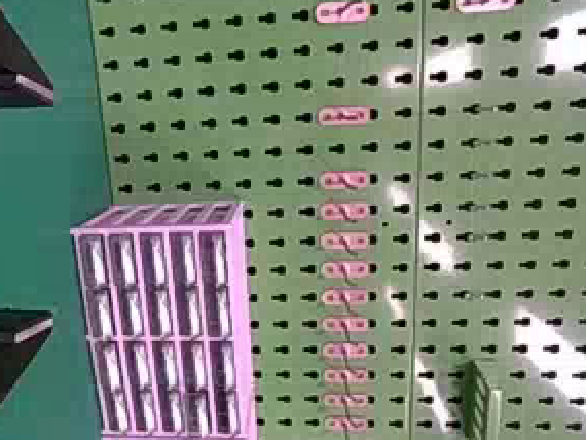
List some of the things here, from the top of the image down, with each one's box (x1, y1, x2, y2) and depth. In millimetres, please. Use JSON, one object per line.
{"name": "pink pegboard hook", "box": [315, 0, 372, 25], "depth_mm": 641}
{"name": "pink pegboard hook", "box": [319, 105, 372, 125], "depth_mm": 679}
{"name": "pink pegboard hook", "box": [319, 171, 370, 191], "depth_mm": 703}
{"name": "pink pegboard hook", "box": [321, 201, 370, 222], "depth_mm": 713}
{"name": "pink pegboard hook", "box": [321, 232, 370, 253], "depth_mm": 726}
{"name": "pink pegboard hook", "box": [321, 261, 370, 280], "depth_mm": 735}
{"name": "pink pegboard hook", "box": [323, 290, 370, 306], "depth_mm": 747}
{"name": "pink pegboard hook", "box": [323, 317, 370, 333], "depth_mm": 758}
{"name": "pink pegboard hook", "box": [323, 343, 370, 360], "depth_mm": 769}
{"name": "pink pegboard hook", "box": [325, 368, 370, 384], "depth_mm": 778}
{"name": "pink pegboard hook", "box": [325, 393, 370, 409], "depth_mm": 790}
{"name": "pink pegboard hook", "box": [325, 417, 370, 432], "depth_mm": 801}

